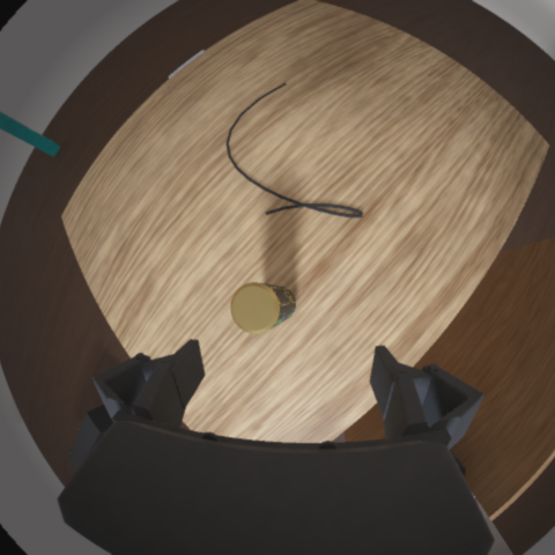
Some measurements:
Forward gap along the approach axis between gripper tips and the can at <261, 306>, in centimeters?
11.8

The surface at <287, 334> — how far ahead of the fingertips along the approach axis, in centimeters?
22.9

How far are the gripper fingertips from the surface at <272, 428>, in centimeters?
32.2

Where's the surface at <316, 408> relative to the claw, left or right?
right

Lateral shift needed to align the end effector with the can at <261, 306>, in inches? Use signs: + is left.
+1.3

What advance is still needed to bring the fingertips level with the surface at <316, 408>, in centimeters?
18.8

